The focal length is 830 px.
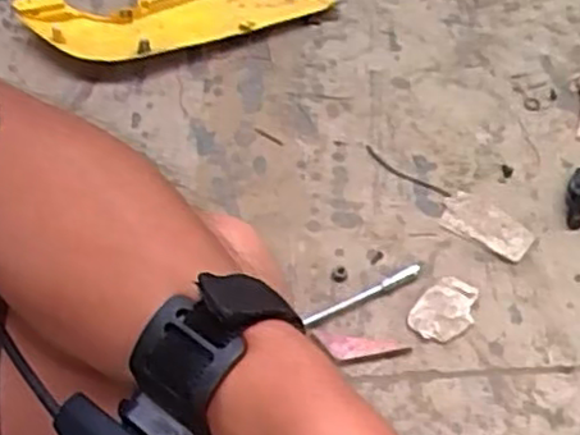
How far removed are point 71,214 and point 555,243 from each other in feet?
2.352

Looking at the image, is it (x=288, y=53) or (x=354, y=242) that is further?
(x=288, y=53)

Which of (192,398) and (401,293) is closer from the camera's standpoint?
(192,398)

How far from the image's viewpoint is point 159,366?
289mm

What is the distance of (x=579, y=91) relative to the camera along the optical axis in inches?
40.08

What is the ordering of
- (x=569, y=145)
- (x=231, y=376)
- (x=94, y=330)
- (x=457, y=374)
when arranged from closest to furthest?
(x=231, y=376) < (x=94, y=330) < (x=457, y=374) < (x=569, y=145)

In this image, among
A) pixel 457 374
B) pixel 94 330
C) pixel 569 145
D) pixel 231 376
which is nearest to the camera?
pixel 231 376

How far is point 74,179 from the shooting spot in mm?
321

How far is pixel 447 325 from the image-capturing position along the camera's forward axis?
86.3cm

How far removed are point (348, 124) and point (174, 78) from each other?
0.701ft

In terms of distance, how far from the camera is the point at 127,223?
313mm

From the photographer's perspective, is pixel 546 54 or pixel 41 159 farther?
pixel 546 54

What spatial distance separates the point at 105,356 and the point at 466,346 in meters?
0.601

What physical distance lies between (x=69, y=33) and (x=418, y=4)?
435 mm

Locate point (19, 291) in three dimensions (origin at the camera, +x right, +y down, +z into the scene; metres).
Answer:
(-0.109, 0.030, 0.332)

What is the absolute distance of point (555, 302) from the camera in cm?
89.4

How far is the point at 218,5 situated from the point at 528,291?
501 millimetres

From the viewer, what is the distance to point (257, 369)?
28.1 centimetres

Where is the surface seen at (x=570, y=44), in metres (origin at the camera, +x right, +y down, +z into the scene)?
(0.353, -0.218, 1.071)

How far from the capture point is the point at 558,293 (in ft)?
2.949

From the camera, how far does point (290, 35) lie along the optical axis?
1033 mm

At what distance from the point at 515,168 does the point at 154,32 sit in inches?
17.98

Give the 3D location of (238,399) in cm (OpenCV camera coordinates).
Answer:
(-1.7, 6.2, 27.9)
